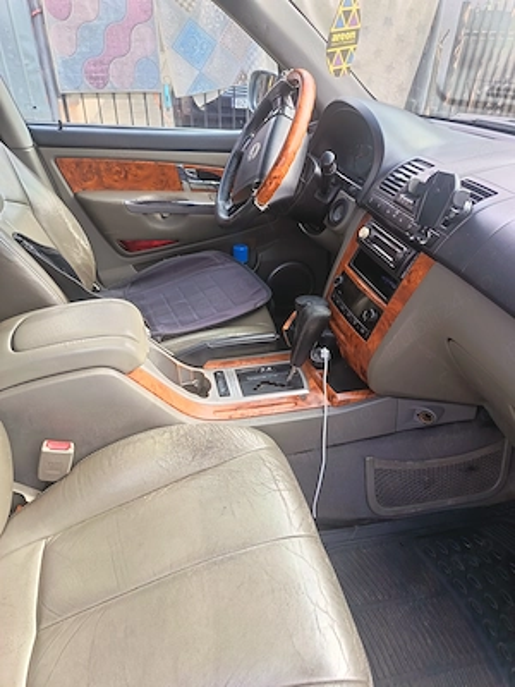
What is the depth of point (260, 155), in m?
1.10
